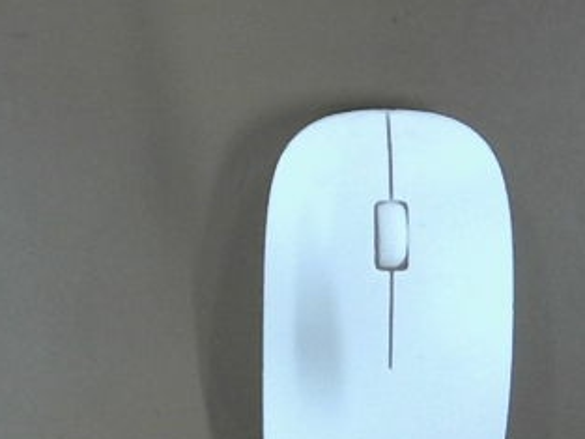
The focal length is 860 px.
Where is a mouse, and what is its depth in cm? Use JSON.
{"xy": [385, 363], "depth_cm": 20.5}
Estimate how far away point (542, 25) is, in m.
0.206
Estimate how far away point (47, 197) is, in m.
0.213
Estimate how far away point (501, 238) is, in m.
0.202
